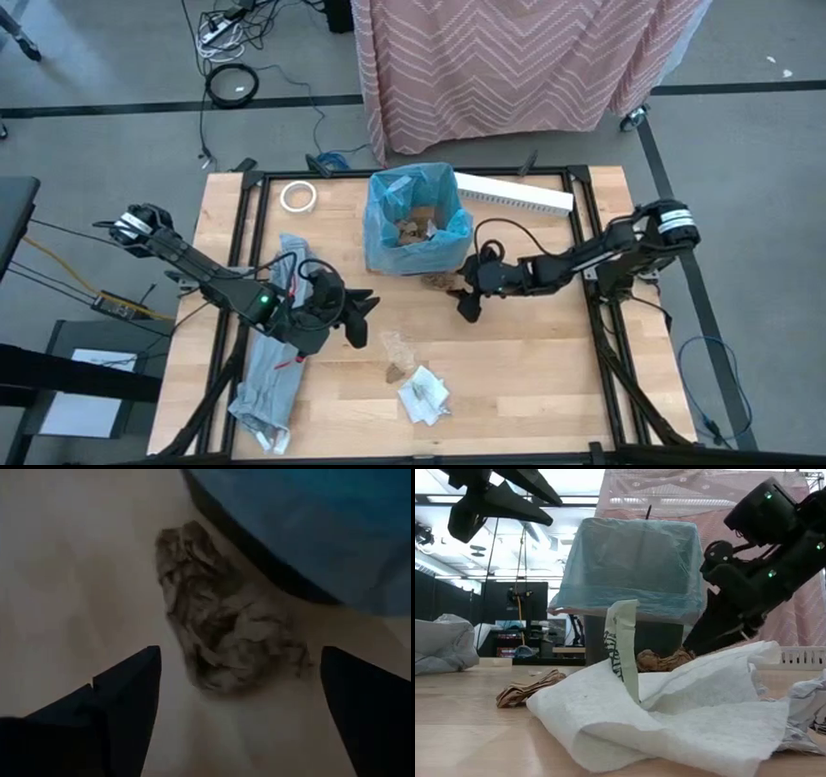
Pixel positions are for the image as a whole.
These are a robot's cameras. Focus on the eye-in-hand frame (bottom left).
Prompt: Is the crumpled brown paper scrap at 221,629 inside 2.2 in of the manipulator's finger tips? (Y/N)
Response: Y

